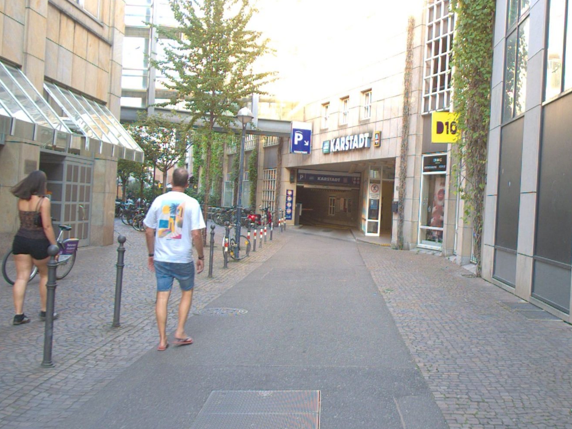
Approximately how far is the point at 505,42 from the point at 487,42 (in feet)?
4.68

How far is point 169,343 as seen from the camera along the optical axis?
7.35 meters

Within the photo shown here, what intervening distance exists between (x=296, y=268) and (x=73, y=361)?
10478mm

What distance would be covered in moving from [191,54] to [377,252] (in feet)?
28.6

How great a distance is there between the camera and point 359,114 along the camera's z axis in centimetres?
2948

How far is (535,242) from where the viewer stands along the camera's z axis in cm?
1112

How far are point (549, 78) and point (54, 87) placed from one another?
36.5ft

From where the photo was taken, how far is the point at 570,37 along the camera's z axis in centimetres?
998

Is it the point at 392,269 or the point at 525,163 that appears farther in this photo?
the point at 392,269

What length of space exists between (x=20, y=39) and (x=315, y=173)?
25.7 metres

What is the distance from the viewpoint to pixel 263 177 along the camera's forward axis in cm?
4455

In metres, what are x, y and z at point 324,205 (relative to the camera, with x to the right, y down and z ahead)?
(2.62, -0.56, 47.25)

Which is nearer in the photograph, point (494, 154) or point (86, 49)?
point (494, 154)

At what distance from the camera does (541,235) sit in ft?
36.1

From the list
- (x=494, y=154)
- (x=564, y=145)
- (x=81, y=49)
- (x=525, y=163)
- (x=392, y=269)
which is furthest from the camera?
(x=81, y=49)

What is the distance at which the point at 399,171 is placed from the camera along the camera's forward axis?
25653 mm

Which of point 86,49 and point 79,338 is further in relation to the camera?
point 86,49

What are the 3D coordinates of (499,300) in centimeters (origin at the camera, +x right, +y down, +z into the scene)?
(354, 136, 1138)

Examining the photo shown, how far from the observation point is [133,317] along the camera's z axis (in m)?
9.28

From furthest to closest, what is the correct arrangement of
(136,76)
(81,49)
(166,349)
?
(136,76), (81,49), (166,349)

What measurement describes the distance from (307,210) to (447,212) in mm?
24362

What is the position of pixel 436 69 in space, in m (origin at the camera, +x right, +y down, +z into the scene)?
(5.92, -5.44, 27.15)

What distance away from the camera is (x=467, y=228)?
1868cm
